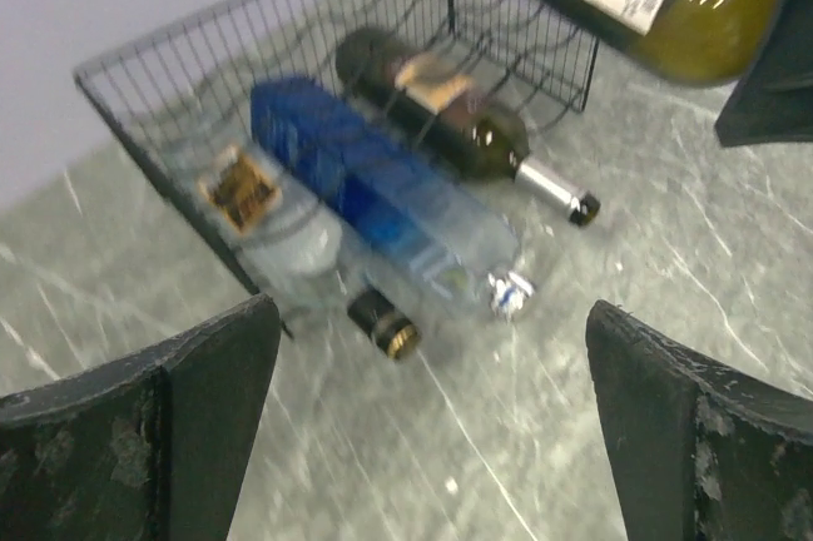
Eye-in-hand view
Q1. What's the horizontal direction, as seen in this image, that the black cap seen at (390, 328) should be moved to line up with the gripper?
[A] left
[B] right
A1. B

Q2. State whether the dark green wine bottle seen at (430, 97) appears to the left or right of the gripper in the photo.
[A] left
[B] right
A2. A

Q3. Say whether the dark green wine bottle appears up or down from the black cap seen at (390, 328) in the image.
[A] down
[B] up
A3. B

